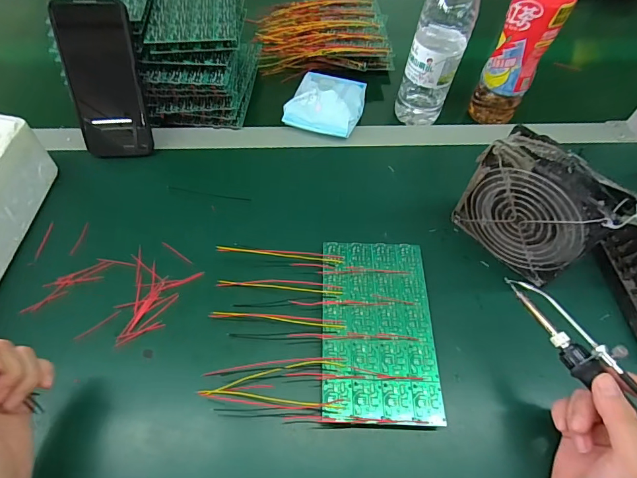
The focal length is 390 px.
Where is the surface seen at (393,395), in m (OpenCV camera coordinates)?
(0.063, 0.134, 0.332)

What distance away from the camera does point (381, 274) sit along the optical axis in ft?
1.297

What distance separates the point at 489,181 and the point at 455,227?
80 millimetres

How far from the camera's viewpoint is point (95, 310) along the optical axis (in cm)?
37.1

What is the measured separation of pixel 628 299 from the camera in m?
0.396

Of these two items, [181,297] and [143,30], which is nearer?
[181,297]

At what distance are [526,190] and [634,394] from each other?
0.176 meters

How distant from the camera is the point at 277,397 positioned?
0.337 metres

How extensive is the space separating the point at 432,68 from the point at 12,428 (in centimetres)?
53.7

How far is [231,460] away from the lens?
315mm

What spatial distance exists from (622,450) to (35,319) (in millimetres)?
482

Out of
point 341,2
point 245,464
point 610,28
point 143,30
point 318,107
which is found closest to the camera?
point 245,464

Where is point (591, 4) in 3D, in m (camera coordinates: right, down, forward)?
(0.584, -0.502, 0.847)

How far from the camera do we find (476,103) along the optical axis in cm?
56.1

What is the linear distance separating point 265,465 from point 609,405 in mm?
257

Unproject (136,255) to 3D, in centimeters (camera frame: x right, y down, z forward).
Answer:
(-19.4, 1.7, 40.6)

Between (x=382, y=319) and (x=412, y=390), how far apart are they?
0.218 feet

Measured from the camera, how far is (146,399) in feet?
1.089

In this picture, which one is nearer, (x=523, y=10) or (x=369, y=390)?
(x=369, y=390)

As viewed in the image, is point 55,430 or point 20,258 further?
point 20,258

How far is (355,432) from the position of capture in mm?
328

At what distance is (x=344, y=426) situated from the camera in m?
0.324

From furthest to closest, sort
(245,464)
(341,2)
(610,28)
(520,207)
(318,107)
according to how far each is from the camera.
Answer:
(610,28) → (341,2) → (318,107) → (520,207) → (245,464)
